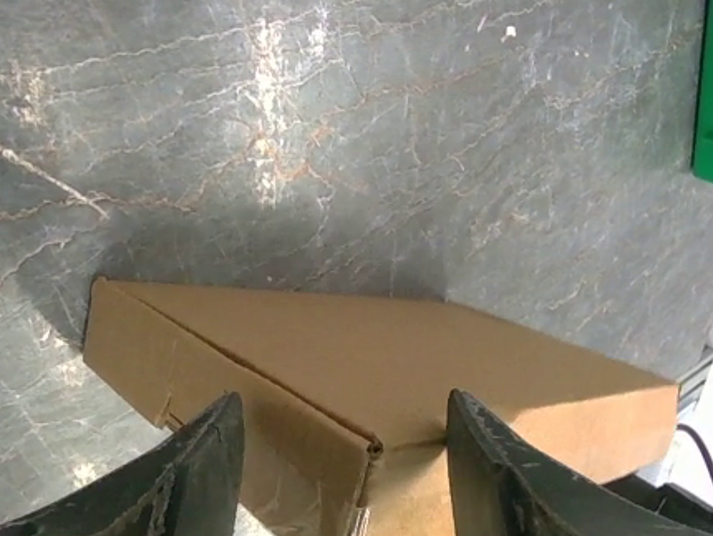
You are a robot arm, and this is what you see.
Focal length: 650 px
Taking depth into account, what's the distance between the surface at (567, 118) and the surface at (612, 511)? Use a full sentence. distance from the surface at (567, 118) to the surface at (612, 511) is roughly 336 millimeters
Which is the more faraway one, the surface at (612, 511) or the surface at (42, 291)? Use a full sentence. Checking the surface at (612, 511) against the surface at (42, 291), the farther from the camera turns out to be the surface at (42, 291).
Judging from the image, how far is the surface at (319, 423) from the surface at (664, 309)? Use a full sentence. Measured point to point, the surface at (319, 423) and the surface at (664, 309) are 564 millimeters apart.
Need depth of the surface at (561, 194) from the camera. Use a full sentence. The surface at (561, 194) lies at roughly 406 millimeters from the camera.
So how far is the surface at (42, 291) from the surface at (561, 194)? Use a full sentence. A string stretched from the surface at (42, 291) to the surface at (561, 194) would measure 307 millimeters.
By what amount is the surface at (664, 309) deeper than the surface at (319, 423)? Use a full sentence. Compared with the surface at (319, 423), the surface at (664, 309) is farther from the lens by 477 millimeters.
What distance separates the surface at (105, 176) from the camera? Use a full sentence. The z-distance from the camera to the surface at (105, 176) is 208 millimeters.
